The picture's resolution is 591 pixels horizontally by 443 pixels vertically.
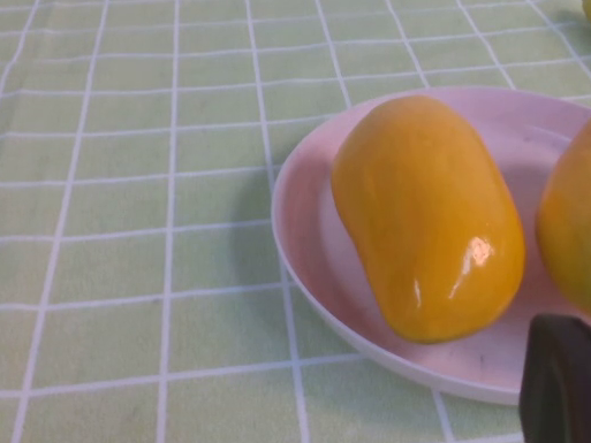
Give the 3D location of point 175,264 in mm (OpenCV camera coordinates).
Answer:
(-51, 18, 299)

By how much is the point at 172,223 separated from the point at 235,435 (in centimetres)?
11.4

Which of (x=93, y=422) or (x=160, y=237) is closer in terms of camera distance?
(x=93, y=422)

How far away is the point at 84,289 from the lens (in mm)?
290

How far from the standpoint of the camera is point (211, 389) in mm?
252

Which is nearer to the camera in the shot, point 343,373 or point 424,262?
point 424,262

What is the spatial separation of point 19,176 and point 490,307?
0.237m

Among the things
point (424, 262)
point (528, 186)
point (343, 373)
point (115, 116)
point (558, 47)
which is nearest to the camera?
point (424, 262)

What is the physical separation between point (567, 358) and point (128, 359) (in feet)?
0.655

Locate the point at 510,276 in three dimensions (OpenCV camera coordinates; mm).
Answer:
(73, 19, 234)

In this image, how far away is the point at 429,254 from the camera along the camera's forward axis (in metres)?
0.226

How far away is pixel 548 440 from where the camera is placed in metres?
0.076

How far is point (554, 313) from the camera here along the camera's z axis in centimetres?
26.9

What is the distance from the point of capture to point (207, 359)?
262mm

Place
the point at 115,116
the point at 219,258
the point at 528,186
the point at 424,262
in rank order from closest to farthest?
the point at 424,262, the point at 219,258, the point at 528,186, the point at 115,116

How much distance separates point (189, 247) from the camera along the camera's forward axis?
1.005ft

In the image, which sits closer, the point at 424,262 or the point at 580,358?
the point at 580,358

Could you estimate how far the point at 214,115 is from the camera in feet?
1.260

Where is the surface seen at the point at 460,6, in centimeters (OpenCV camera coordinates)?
(11.3, -14.8, 47.6)

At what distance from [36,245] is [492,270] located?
0.645 feet

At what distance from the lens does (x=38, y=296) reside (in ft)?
0.945

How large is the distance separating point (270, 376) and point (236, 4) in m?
0.316

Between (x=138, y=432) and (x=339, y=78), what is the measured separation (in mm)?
244
